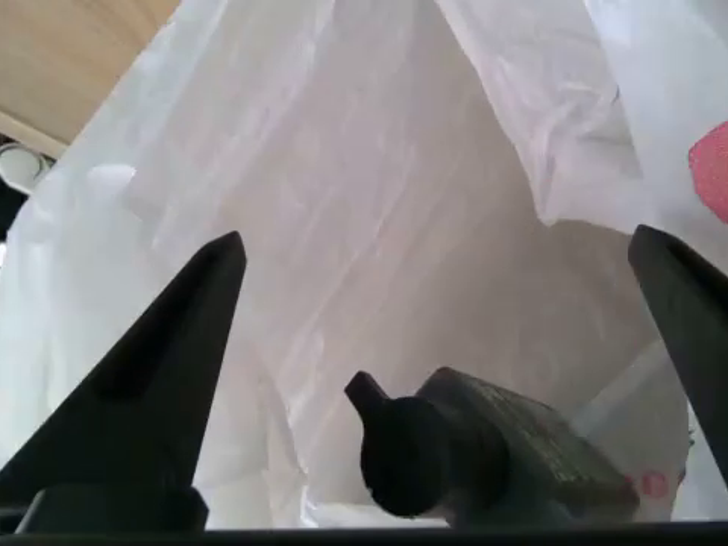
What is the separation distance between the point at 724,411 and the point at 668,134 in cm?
5.7

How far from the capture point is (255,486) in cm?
19.1

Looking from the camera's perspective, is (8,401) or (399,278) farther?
(399,278)

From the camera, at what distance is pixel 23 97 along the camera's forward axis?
445 mm

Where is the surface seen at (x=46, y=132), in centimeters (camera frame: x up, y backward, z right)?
(12.9, -46.7, -29.0)

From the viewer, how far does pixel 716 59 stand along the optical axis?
0.293 ft

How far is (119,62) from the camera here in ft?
1.503

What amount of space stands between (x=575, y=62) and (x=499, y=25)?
35 millimetres

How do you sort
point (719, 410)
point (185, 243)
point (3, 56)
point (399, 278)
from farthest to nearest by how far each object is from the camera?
point (3, 56) → point (399, 278) → point (185, 243) → point (719, 410)

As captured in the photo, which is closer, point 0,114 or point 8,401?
point 8,401

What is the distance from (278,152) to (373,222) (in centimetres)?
5.5

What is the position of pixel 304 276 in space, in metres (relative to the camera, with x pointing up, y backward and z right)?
(-0.001, -0.225, -0.026)

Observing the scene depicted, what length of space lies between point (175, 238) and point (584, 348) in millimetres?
184

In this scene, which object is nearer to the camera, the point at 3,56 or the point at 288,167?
the point at 288,167

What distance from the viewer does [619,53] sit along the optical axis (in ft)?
0.351

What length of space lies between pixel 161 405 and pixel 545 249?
0.187 metres

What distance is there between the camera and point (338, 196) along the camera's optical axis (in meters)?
0.224

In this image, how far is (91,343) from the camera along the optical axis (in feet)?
0.547

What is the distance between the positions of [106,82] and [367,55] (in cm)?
35.8

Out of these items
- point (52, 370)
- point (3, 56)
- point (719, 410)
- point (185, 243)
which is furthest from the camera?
point (3, 56)

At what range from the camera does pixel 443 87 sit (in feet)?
0.717

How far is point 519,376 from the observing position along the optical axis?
0.773ft

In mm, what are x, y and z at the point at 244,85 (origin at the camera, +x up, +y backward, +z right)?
(69, -185, -44)
